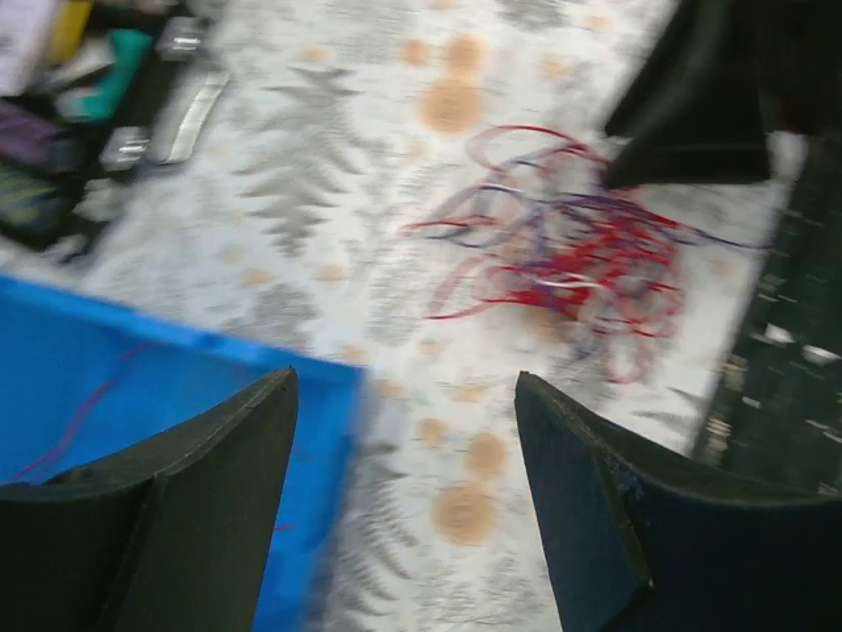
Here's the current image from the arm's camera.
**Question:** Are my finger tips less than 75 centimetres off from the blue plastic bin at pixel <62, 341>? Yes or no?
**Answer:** yes

